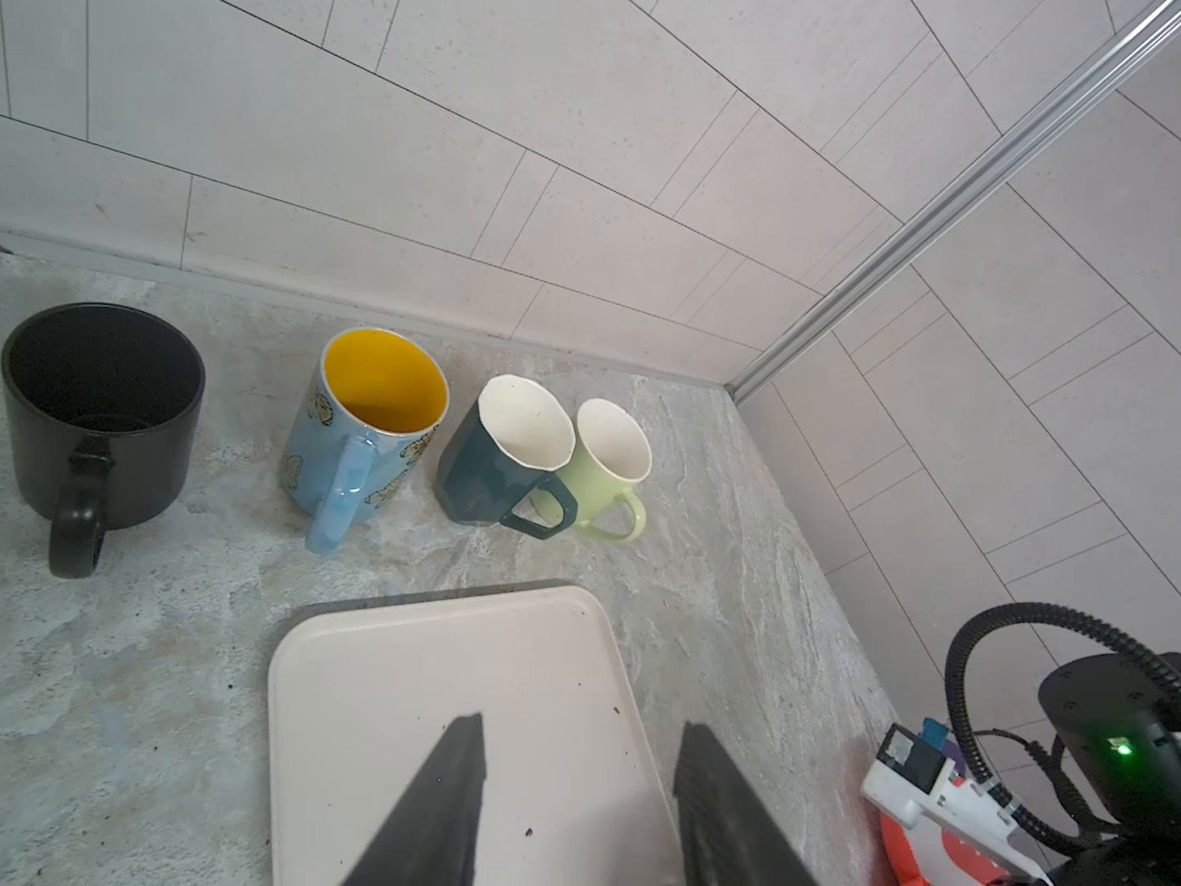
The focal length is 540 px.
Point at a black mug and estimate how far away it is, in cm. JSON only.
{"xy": [100, 370], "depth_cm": 31.3}
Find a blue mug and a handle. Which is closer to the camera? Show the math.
Blue mug: at (375, 404), depth: about 40.6 cm
Handle: at (343, 498), depth: about 31.6 cm
Comparison: 31.6 < 40.6
Answer: handle
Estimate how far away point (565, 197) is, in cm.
54.8
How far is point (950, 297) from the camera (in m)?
0.739
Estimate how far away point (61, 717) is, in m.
0.269
